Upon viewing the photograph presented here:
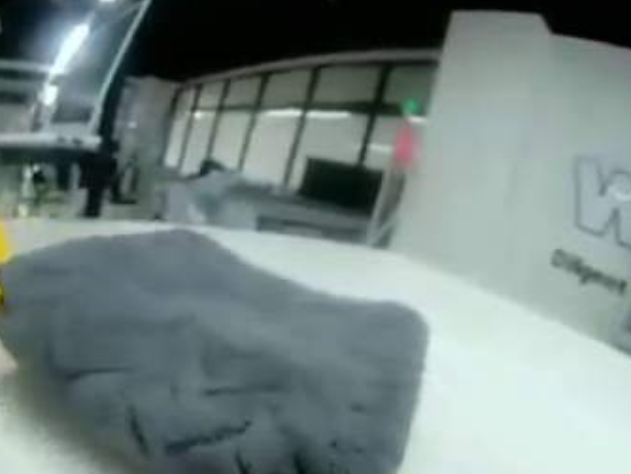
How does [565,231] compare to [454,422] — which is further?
[565,231]

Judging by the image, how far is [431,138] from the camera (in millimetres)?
3067

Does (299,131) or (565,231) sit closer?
(565,231)

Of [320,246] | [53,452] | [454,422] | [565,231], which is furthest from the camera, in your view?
[565,231]

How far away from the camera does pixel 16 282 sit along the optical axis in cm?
15.5

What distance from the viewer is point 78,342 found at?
0.151 metres

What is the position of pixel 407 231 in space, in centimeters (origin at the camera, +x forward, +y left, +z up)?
(316.0, -73.3, 5.9)

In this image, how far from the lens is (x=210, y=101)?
5878mm

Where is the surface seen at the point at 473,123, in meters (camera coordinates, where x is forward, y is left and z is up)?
(2.825, -1.185, 0.918)

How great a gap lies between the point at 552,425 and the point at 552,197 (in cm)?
256.7

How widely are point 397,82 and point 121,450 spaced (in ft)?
13.517

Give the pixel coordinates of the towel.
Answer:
(216, 357)

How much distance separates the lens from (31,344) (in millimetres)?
149

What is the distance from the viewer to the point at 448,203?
2927 millimetres

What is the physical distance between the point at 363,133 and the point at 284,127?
1.203 meters

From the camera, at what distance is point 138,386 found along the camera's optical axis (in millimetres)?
146

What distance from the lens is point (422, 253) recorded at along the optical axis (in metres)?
3.056

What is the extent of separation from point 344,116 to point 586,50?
8.435ft
